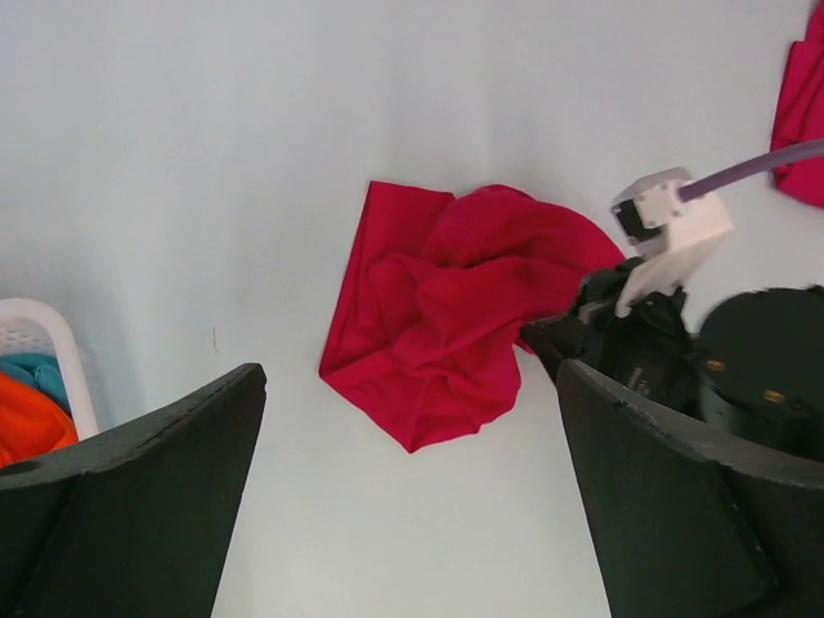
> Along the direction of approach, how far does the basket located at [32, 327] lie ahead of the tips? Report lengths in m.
0.143 m
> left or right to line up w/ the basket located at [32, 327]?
Left
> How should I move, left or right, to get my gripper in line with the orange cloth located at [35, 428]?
Left
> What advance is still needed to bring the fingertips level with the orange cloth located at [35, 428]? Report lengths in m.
0.088 m
